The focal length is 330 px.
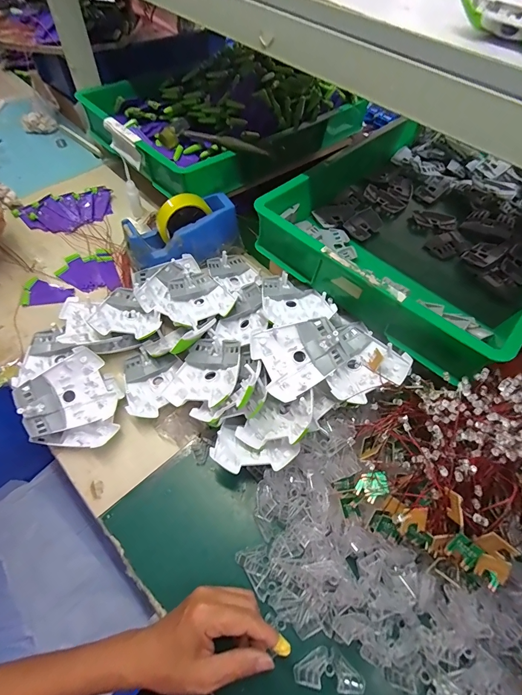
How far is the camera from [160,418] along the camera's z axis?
0.447m

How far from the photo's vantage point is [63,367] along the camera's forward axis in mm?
439

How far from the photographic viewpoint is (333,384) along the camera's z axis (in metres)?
0.405

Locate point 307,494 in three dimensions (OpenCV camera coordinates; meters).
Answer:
(0.054, 0.175, 0.391)

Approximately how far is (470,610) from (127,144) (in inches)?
32.60

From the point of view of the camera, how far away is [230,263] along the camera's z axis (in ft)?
2.027

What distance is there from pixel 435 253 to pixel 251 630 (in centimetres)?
55.6

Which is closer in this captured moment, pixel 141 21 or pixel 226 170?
pixel 226 170

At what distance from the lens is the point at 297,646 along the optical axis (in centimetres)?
34.6

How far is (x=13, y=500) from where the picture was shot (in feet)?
2.376

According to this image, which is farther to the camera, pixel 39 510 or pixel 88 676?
pixel 39 510

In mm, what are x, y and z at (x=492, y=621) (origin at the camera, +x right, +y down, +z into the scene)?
(238, 282, 341)

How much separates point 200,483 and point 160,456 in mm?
65

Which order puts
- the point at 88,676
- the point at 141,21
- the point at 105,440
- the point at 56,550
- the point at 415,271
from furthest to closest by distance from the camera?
the point at 141,21, the point at 56,550, the point at 415,271, the point at 105,440, the point at 88,676

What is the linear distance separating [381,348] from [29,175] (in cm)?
91.8

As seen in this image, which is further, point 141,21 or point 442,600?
point 141,21

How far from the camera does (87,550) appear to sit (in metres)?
0.692

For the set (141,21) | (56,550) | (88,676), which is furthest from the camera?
(141,21)

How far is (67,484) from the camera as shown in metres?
0.751

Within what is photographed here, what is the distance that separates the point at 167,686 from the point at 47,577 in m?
0.534

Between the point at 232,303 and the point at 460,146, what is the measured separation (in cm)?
58.9

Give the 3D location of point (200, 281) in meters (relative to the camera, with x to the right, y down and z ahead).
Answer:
(-0.100, -0.109, 0.546)

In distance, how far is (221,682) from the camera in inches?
11.08
